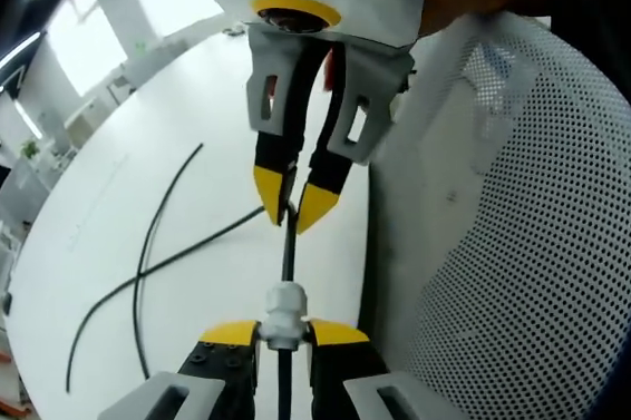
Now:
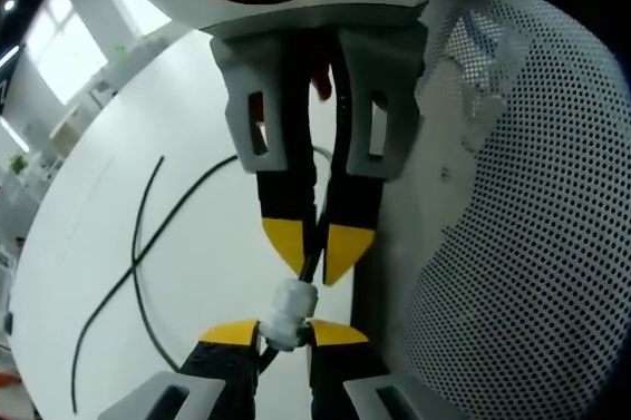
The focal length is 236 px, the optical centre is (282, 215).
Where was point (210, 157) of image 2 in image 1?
[223, 163]
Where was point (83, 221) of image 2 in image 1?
[93, 213]
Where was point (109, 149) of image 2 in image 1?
[125, 146]
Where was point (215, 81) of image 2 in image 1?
[234, 86]
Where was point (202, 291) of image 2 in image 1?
[211, 292]
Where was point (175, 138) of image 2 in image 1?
[192, 141]
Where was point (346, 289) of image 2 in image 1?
[352, 299]
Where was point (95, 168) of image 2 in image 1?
[109, 163]
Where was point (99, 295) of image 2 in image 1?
[105, 288]
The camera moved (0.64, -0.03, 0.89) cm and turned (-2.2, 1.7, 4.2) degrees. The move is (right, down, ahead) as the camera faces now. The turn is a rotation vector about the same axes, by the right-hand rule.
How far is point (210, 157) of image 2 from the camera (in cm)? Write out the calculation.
In image 1: (223, 163)
Lens distortion: small
Corrected for the turn = (223, 163) rotated by (2.2, -1.7, -4.2) degrees = (211, 158)
Disparity in x = 211 - 210 = 1 px, too small to triangulate
Estimated depth: about 33.7 cm
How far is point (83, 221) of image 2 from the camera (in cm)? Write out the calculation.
In image 1: (93, 213)
Lens distortion: too large to triangulate
Estimated depth: about 38.2 cm
